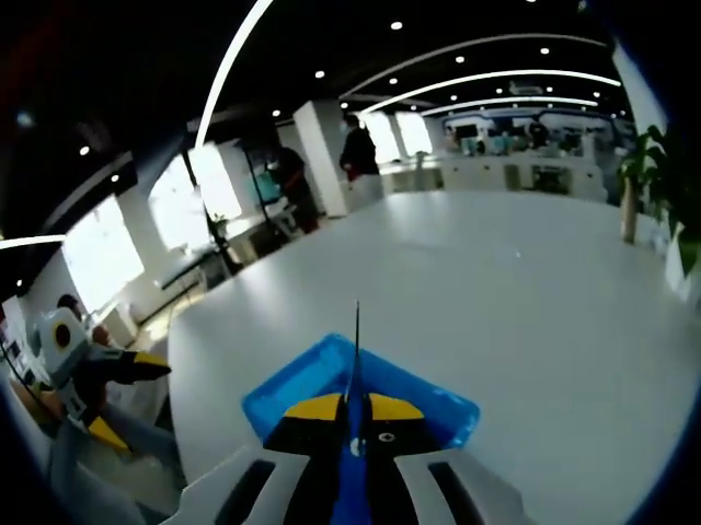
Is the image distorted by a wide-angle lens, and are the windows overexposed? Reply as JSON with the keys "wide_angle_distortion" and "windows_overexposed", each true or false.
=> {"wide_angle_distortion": true, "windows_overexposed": true}
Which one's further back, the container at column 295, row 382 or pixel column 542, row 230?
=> Pixel column 542, row 230.
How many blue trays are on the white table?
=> There is one blue tray on the table.
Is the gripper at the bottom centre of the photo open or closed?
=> Closed, or nearly so
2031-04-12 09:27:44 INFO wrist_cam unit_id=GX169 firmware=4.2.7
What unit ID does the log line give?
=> GX169
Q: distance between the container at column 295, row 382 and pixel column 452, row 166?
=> Around 105.1 in.
